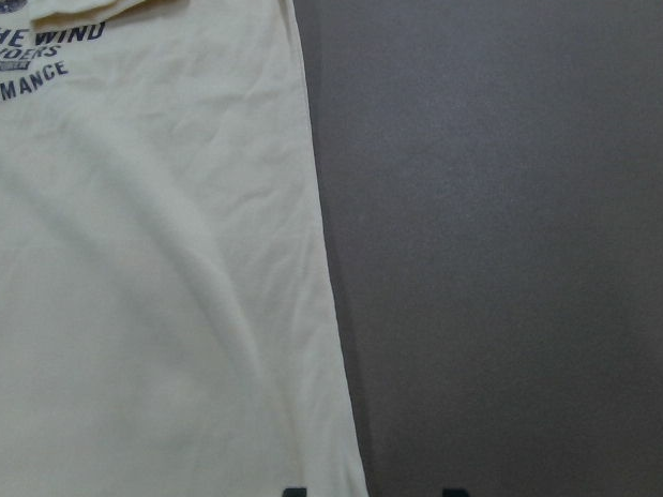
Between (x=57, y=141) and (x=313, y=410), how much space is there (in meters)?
0.18

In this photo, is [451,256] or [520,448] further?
[451,256]

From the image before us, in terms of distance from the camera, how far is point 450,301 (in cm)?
20.1

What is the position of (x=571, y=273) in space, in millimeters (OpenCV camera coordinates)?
(99, 10, 203)

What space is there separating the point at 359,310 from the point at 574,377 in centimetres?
8.5

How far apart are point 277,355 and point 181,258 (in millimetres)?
61

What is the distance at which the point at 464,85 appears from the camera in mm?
248

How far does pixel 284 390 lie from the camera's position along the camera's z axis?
18.8cm

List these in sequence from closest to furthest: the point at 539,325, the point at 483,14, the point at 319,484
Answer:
the point at 319,484 → the point at 539,325 → the point at 483,14

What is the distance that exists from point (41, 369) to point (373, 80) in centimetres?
19.9

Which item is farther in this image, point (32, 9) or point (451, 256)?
point (32, 9)

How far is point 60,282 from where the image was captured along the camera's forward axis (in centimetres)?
21.3

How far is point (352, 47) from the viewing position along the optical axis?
0.26 meters

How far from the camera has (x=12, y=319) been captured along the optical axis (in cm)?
20.7

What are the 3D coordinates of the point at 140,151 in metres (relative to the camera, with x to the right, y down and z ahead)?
(-0.092, -0.047, 0.239)

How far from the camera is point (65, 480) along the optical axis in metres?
0.18

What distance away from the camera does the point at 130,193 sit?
0.750ft

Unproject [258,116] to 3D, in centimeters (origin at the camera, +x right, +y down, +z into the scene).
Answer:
(-3.6, -6.6, 24.6)

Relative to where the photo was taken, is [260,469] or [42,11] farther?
[42,11]

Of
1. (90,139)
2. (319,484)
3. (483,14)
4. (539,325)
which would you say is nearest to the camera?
(319,484)

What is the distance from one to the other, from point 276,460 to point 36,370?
104mm

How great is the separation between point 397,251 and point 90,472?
145mm

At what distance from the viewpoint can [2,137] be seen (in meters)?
0.25
